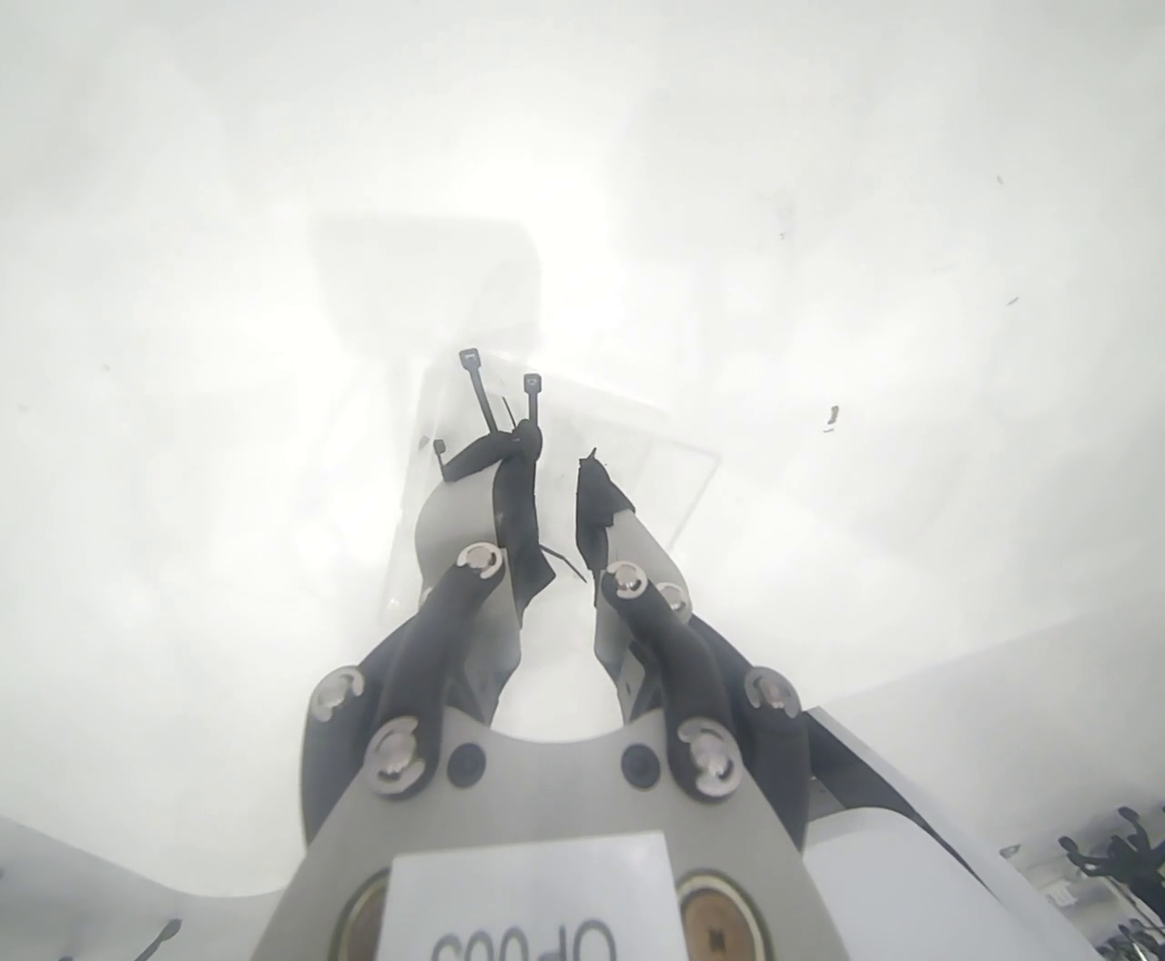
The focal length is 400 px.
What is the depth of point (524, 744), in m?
0.063
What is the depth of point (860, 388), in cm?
17.1
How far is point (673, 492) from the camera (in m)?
0.183
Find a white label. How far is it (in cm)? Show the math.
Location: (588, 899)
Edges: (388, 896), (675, 896)
Size in pixels = 675 - 388 = 287 px
Actual size ≈ 3.3 cm
Depth = focal length × actual size / size in pixels = 400 × 3.3 / 287 = 4.6 cm
